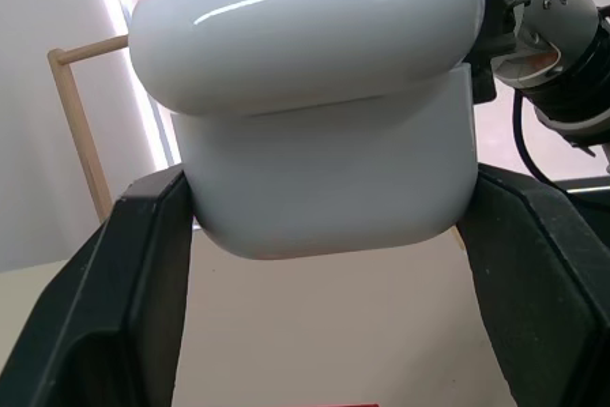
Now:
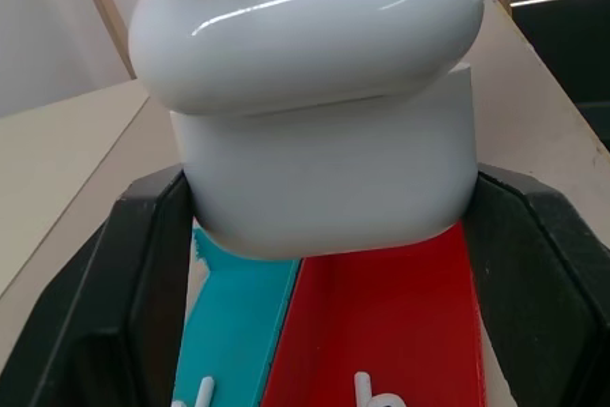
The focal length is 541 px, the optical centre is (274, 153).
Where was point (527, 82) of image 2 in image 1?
[441, 285]
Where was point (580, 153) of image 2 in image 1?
[472, 356]
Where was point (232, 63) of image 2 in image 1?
moved
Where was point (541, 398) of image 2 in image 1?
on the gripper
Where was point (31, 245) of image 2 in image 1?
out of view
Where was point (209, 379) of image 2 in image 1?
out of view
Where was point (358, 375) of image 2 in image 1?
out of view
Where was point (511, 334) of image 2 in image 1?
on the gripper
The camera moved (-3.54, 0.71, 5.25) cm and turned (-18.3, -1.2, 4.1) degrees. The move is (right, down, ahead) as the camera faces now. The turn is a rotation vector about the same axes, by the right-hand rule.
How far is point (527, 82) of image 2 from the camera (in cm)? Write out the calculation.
In image 1: (441, 285)
Lens distortion: small
With the camera's turn undone = (441, 285) rotated by (18.3, 1.2, -4.1) degrees = (452, 98)
Disparity in x = 452 − 527 = -75 px
Pixels from centre = 452 − 274 = 178 px
Depth = (focal length × move right − pixels from centre × move ahead) / disparity = (541 × (-3.54) − 178 × 5.25) / (-75) = (-1915.14 − 934.5) / (-75) = -2849.64 / (-75) = 38.0 cm
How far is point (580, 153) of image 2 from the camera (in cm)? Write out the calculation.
In image 1: (472, 356)
Lens distortion: small
With the camera's turn undone = (472, 356) rotated by (18.3, 1.2, -4.1) degrees = (480, 161)
Disparity in x = 480 − 580 = -100 px
Pixels from centre = 480 − 274 = 206 px
Depth = (focal length × move right − pixels from centre × move ahead) / disparity = (541 × (-3.54) − 206 × 5.25) / (-100) = (-1915.14 − 1081.5) / (-100) = -2996.64 / (-100) = 30.0 cm
